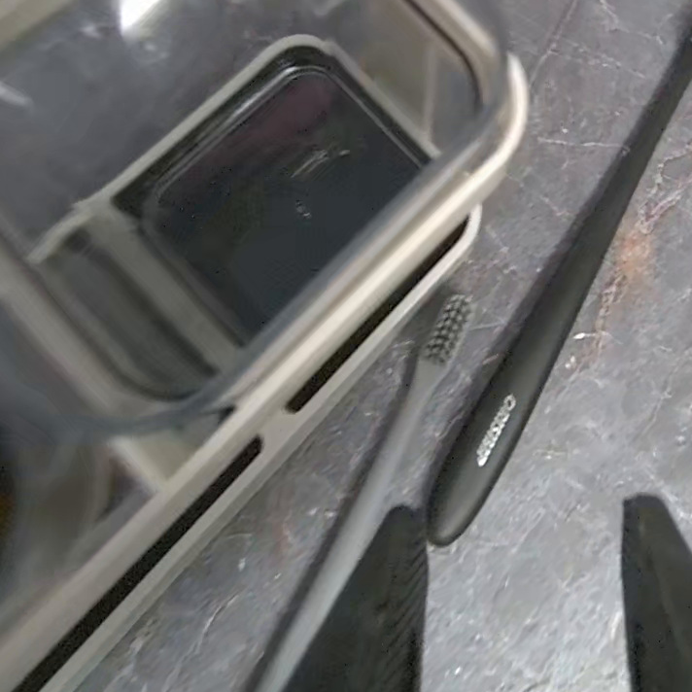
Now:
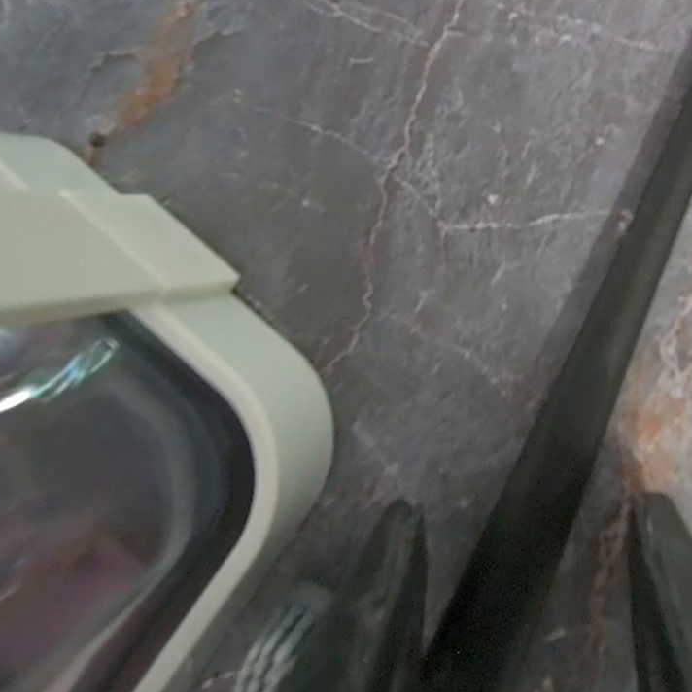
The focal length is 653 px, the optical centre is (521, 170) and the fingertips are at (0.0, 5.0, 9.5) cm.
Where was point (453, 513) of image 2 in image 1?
[533, 274]
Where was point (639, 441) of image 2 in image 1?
[624, 251]
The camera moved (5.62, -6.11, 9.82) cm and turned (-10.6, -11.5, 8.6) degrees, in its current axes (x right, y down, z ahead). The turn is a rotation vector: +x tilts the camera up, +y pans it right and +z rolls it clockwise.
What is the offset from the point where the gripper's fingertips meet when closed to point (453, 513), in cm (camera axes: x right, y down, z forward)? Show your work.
In image 1: (533, 274)
Lens distortion: small
Without the rotation = (533, 274) rotated by (10.6, 11.5, -8.6) degrees = (672, 140)
Parallax in y = 140 − 513 = -373 px
Pixels from centre = 140 − 170 = -30 px
Depth = (focal length × move down − pixels from centre × move ahead) / parallax = (653 × (-6.11) − (-30) × 9.82) / (-373) = (-3989.83 − (-294.6)) / (-373) = -3695.23 / (-373) = 9.9 cm
Right of the camera ≈ -1.0 cm
Down from the camera ≈ 4.9 cm
Offset = (right, down, depth) − fingertips = (-1.0, 4.9, 9.9) − (0.0, 5.0, 9.5) = (-1.0, -0.1, 0.4) cm
Between the fingers? yes
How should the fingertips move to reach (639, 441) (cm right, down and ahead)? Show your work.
In image 1: (624, 251)
Lens distortion: small
Without the rotation = (624, 251) rotated by (10.6, 11.5, -8.6) degrees = (766, 103)
Parallax in y = 103 − 441 = -338 px
Pixels from centre = 103 − 170 = -67 px
Depth = (focal length × move down − pixels from centre × move ahead) / parallax = (653 × (-6.11) − (-67) × 9.82) / (-338) = (-3989.83 − (-657.94)) / (-338) = -3331.89 / (-338) = 9.9 cm
Right of the camera ≈ 1.8 cm
Down from the camera ≈ 3.8 cm
Offset = (right, down, depth) − fingertips = (1.8, 3.8, 9.9) − (0.0, 5.0, 9.5) = (1.8, -1.2, 0.4) cm
Between the fingers? maybe
